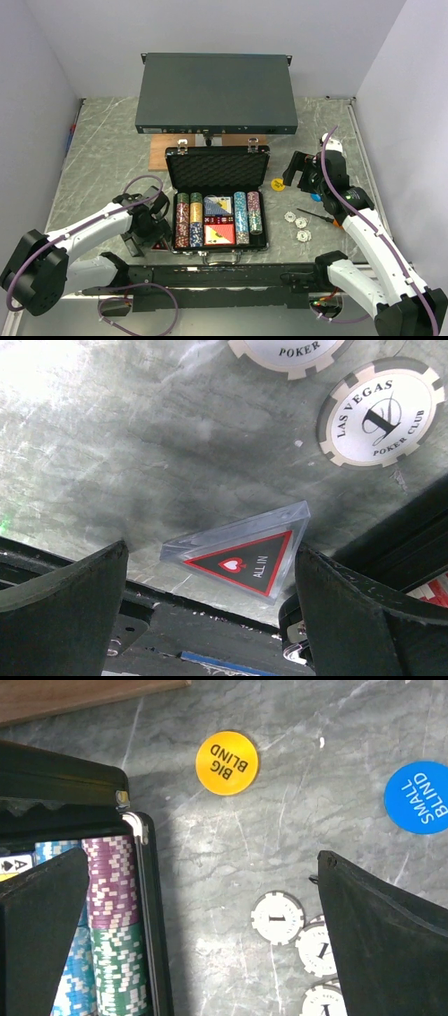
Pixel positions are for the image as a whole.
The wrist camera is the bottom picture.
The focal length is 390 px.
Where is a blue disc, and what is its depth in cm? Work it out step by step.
Location: (424, 797)
Edge pixels: (424, 760), (424, 834)
Size in pixels = 834 - 760 = 74 px
Real size ~ 5.0 cm
Distance from the camera = focal length * real size / size in pixels = 390 * 5.0 / 74 = 26.4 cm
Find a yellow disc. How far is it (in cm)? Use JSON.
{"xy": [226, 762], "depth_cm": 30.4}
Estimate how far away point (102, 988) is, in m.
0.29
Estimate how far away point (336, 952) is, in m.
0.12
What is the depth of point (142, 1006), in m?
0.29
